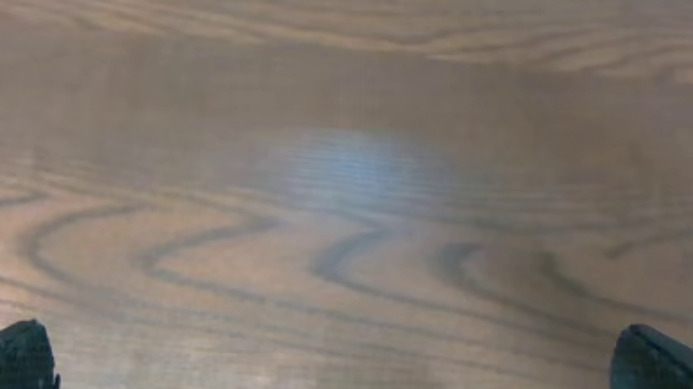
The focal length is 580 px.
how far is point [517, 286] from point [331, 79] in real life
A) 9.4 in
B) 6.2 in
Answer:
A
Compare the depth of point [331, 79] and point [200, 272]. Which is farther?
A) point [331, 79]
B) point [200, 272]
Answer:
A
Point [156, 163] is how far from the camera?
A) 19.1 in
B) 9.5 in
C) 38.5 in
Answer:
A
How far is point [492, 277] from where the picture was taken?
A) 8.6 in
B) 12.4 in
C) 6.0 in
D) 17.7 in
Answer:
D
